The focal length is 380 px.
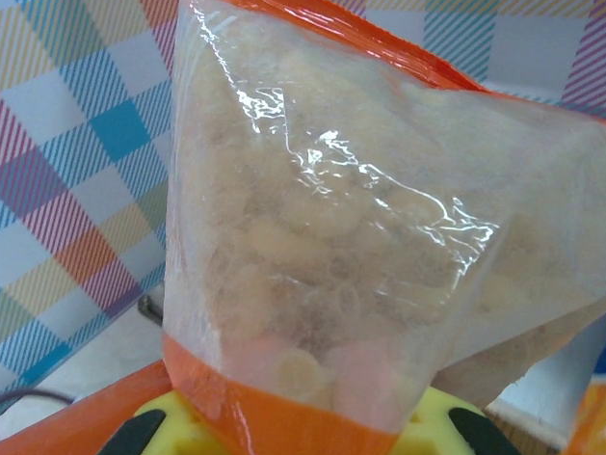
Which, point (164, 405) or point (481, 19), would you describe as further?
point (481, 19)

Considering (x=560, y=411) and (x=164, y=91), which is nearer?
(x=560, y=411)

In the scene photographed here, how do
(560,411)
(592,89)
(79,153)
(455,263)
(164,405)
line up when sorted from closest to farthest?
(164,405)
(455,263)
(560,411)
(592,89)
(79,153)

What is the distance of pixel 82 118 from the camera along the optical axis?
24.30 inches

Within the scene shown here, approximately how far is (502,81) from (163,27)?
561 millimetres

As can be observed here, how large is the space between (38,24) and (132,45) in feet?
0.459

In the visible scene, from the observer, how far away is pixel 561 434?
201 millimetres

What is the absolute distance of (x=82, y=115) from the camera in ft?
2.021

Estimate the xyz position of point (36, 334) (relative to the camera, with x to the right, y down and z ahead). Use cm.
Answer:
(-49.5, 19.8, 69.1)

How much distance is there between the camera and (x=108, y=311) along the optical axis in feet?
2.607

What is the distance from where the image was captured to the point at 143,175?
0.743 metres

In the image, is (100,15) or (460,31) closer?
(460,31)

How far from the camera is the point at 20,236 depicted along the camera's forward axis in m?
0.610

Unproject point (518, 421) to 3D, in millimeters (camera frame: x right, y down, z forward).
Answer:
(120, 108, 210)

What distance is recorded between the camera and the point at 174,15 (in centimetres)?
67.3

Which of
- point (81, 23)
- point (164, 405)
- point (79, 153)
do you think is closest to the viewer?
point (164, 405)

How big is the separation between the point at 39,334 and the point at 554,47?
90.8 cm

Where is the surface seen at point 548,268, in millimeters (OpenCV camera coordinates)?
(113, 19, 174)

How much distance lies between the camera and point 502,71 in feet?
1.508

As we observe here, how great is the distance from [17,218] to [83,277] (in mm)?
171

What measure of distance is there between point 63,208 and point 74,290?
0.566ft

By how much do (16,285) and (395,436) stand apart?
0.768m

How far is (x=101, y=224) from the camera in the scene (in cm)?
71.1
